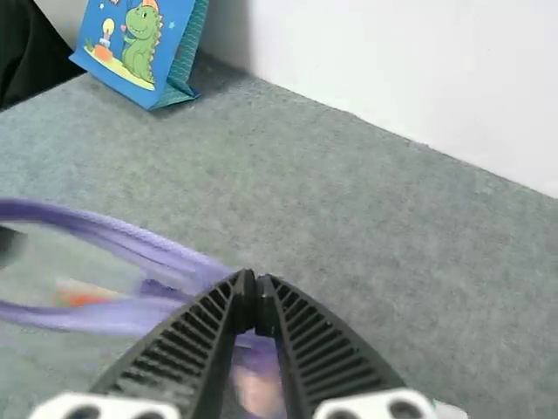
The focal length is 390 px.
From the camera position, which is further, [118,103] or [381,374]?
[118,103]

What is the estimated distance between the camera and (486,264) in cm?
35.2

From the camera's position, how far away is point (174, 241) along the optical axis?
0.373 meters

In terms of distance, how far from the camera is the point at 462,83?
0.404 meters

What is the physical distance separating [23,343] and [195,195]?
19.5 cm

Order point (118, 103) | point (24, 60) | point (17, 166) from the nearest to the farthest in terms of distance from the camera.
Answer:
point (17, 166), point (118, 103), point (24, 60)

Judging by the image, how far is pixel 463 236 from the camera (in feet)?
1.226

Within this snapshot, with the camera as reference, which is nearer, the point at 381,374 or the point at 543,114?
the point at 381,374

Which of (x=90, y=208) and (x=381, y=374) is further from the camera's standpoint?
(x=90, y=208)

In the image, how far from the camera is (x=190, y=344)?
9.4cm

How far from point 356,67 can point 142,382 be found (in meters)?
0.453

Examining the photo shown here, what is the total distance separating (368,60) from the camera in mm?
455

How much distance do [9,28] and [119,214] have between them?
592 millimetres

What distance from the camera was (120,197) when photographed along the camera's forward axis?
0.415 m

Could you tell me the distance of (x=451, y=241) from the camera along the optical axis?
1.213 feet

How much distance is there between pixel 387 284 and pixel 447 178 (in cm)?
15.7

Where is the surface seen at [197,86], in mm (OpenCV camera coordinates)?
(-128, -176, 562)

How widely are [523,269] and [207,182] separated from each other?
1.037 ft

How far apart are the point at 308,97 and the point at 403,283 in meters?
0.303

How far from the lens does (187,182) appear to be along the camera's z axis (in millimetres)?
428

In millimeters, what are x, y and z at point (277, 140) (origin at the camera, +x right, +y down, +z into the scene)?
(-12, -85, 477)

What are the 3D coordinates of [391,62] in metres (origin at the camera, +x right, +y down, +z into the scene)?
(0.116, -0.164, 0.438)

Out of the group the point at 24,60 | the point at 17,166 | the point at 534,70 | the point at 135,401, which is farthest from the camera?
the point at 24,60
